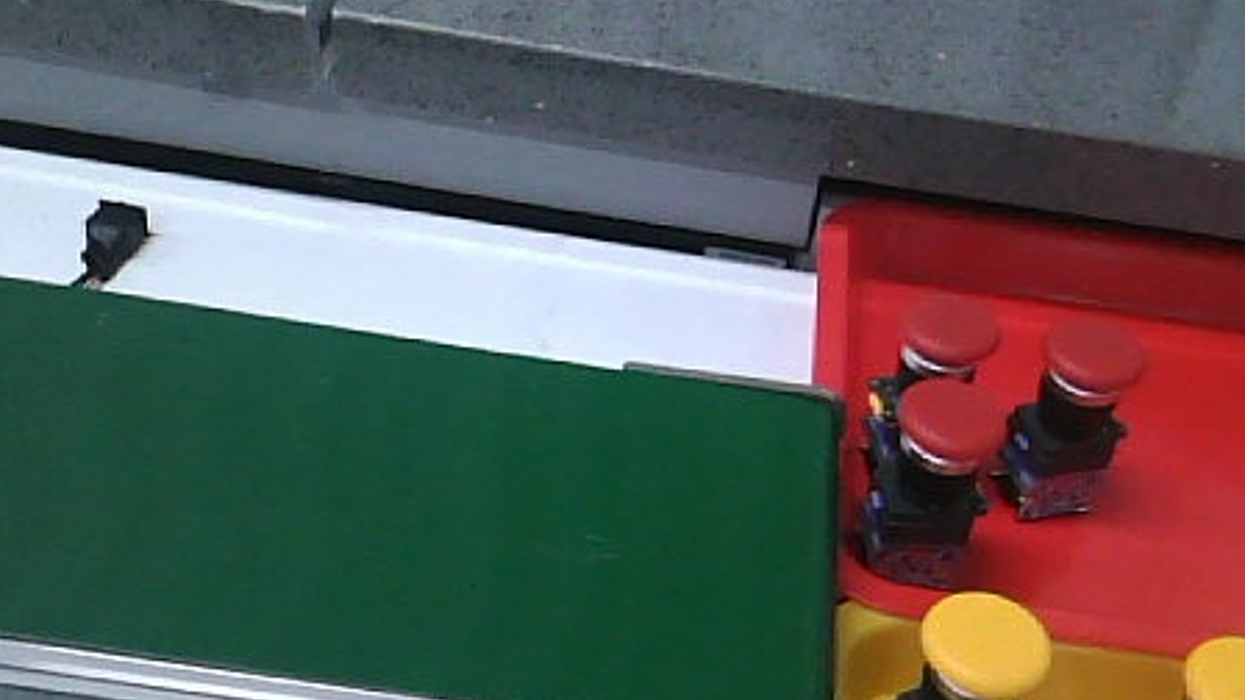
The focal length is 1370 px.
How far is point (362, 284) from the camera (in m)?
0.607
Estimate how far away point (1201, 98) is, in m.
0.604
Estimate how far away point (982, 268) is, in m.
0.633
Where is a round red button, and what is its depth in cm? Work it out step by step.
Position in the image: (949, 420)
Edge pixels: (899, 425), (1004, 425)
Span in pixels = 1004 − 899 = 105 px
Actual span ≈ 3.5 cm
Distance from the camera = focal length × actual span ÷ span in pixels = 1370 × 3.5 ÷ 105 = 45.7 cm
